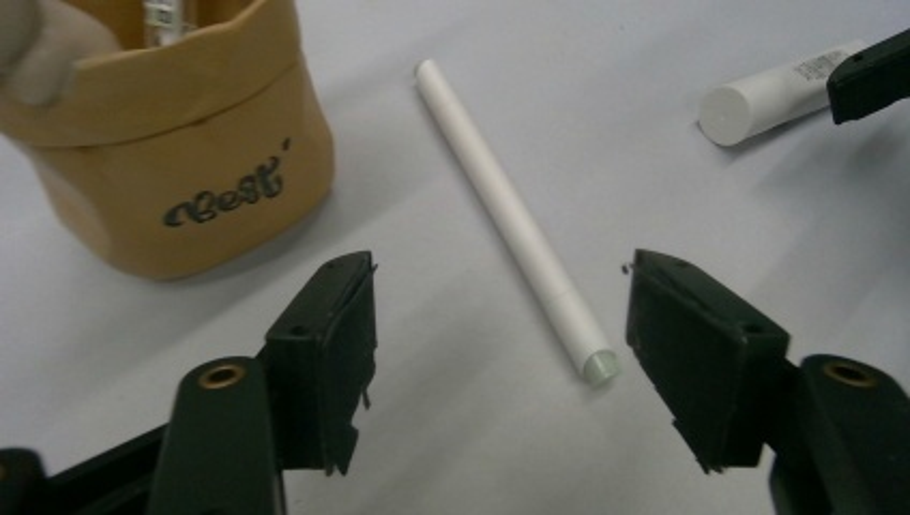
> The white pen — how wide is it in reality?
~1.2 cm
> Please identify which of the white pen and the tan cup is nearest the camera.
the tan cup
